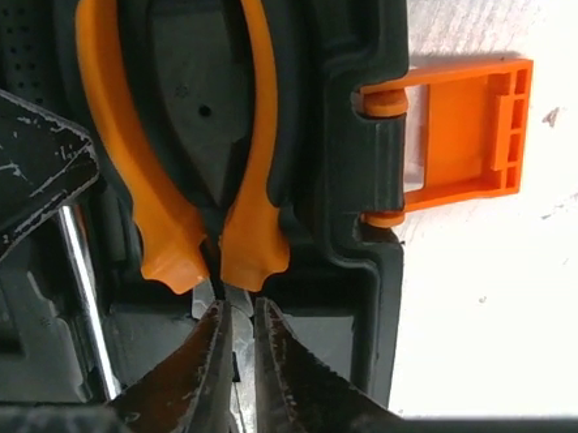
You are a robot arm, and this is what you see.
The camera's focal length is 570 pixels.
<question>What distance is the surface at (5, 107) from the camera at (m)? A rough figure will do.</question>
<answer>It's 0.10m away.</answer>
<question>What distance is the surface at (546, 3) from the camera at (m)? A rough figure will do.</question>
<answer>It's 0.15m away.</answer>
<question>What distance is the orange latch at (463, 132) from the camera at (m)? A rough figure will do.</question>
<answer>It's 0.16m away.</answer>
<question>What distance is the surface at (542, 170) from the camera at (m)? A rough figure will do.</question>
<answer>It's 0.17m away.</answer>
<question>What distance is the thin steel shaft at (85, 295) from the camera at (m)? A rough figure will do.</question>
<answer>It's 0.17m away.</answer>
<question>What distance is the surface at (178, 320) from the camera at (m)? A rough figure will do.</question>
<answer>It's 0.16m away.</answer>
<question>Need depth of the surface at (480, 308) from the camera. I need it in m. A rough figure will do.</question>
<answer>About 0.19m from the camera.</answer>
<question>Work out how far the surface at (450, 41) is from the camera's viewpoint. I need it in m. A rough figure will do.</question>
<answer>The depth is 0.15m.</answer>
